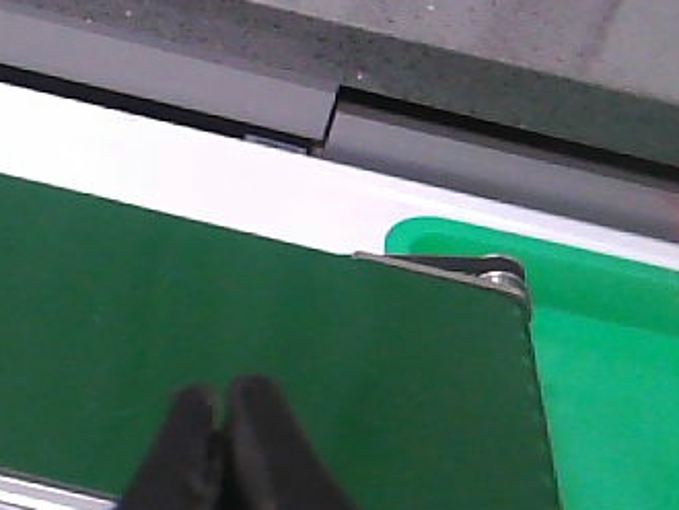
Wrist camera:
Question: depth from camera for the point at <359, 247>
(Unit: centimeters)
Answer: Around 55.7 cm.

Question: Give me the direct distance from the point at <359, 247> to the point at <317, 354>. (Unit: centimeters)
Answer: Just about 17.9 cm.

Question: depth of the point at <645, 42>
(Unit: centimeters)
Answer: It's 63.6 cm away.

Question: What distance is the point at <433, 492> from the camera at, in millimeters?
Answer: Its depth is about 348 mm.

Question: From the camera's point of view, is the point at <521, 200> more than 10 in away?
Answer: Yes.

